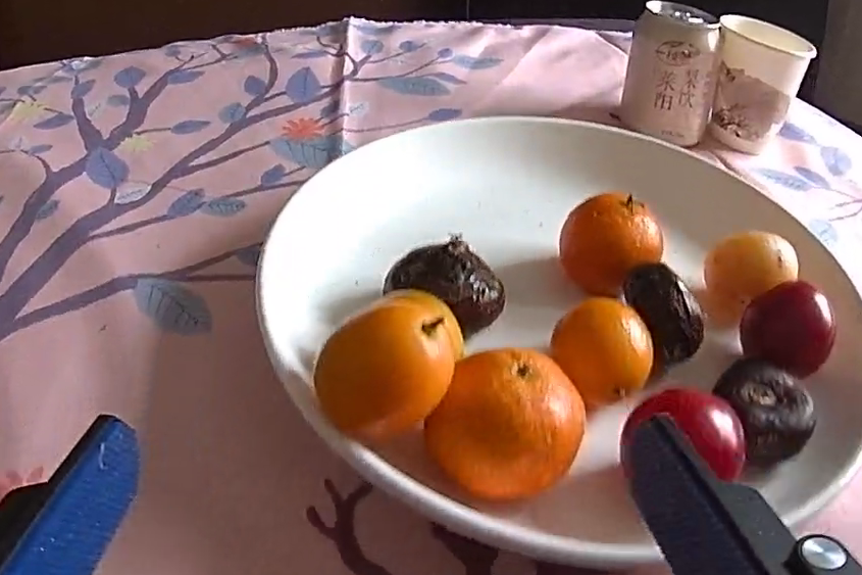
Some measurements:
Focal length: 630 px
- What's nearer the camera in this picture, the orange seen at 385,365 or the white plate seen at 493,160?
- the orange
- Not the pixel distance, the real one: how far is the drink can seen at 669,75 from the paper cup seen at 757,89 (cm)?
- 6.7 cm
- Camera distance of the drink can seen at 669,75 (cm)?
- 36.6 cm
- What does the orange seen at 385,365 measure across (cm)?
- 3.7 cm
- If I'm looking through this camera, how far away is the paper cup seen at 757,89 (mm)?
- 359 mm
